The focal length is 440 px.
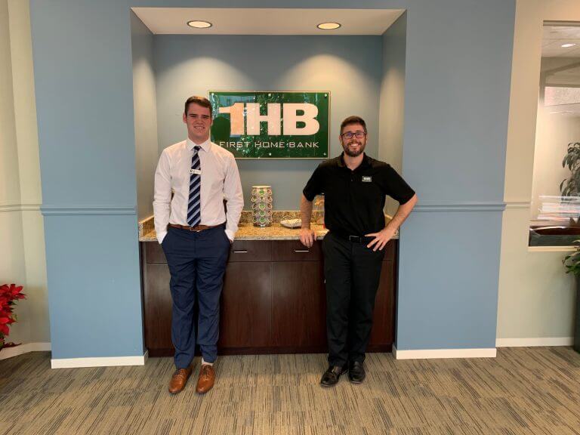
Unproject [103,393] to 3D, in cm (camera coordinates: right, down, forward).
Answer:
(-116, 109, 270)

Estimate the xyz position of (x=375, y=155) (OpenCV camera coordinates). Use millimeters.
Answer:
(703, -505, 3572)

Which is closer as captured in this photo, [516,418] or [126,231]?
[516,418]

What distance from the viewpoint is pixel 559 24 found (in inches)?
127

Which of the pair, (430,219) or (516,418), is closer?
(516,418)

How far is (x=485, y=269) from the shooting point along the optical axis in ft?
10.3

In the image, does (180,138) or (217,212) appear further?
(180,138)

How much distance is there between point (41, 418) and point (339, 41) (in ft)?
10.6

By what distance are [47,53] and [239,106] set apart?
52.6 inches

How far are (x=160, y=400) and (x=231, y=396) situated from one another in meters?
0.42

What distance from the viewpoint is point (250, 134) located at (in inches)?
137

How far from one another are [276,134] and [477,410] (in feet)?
7.73

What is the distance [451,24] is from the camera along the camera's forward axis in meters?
2.90

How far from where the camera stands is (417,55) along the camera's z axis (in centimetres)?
291

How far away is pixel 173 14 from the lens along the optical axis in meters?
2.92

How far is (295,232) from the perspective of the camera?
314cm

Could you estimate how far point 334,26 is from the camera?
3.19 metres

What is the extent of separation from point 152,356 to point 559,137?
352 centimetres

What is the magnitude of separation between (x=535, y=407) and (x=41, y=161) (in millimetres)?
3417

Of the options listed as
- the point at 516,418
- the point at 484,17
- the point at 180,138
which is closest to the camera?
the point at 516,418

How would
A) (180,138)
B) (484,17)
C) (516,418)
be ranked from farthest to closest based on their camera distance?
(180,138) > (484,17) > (516,418)

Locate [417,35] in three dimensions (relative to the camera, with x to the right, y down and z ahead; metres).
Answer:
(0.84, -1.21, 2.88)

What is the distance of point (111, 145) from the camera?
9.39ft
